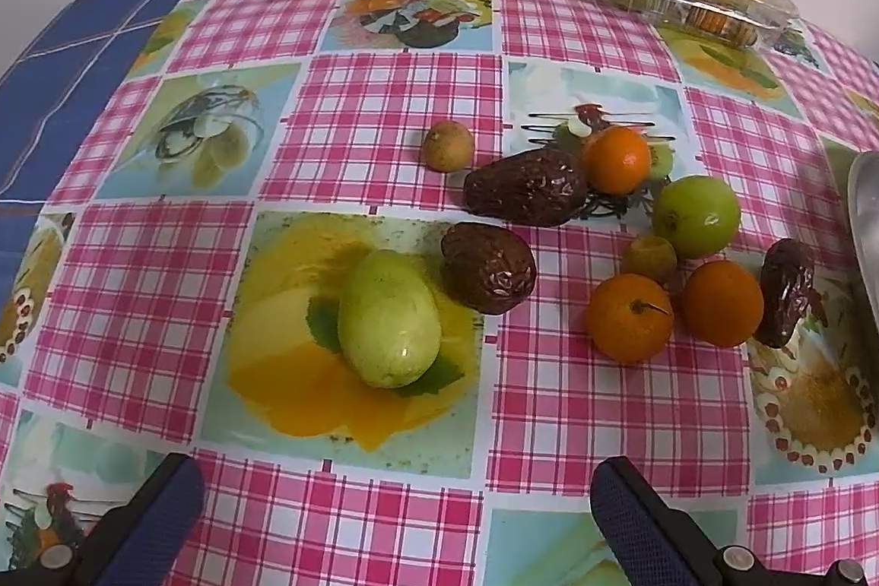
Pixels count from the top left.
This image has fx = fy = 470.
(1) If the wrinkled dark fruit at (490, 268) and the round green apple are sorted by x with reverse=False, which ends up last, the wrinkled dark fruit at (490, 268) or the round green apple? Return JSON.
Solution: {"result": "the round green apple"}
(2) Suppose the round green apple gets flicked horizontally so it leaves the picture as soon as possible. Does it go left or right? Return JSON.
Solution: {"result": "right"}
